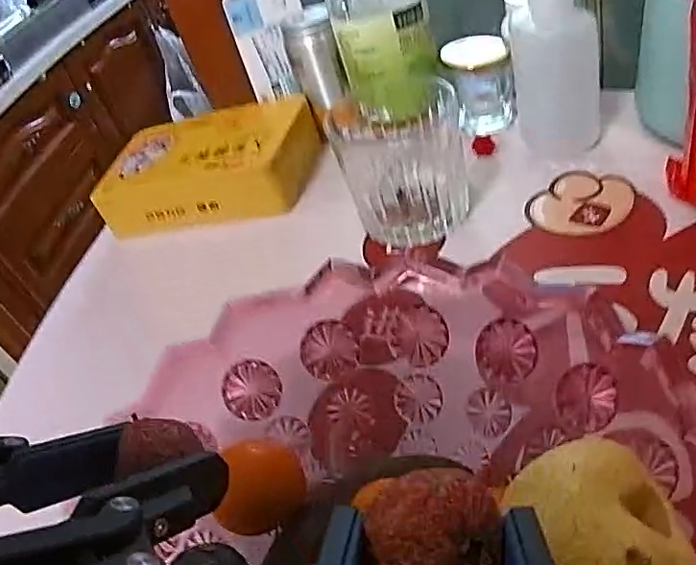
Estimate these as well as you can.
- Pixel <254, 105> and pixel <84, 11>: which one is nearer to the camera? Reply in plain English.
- That would be pixel <254, 105>.
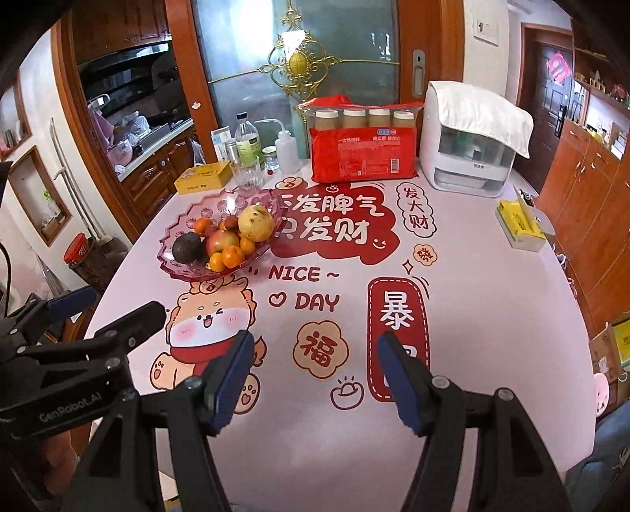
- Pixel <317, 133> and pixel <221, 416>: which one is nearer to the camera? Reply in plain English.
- That would be pixel <221, 416>.
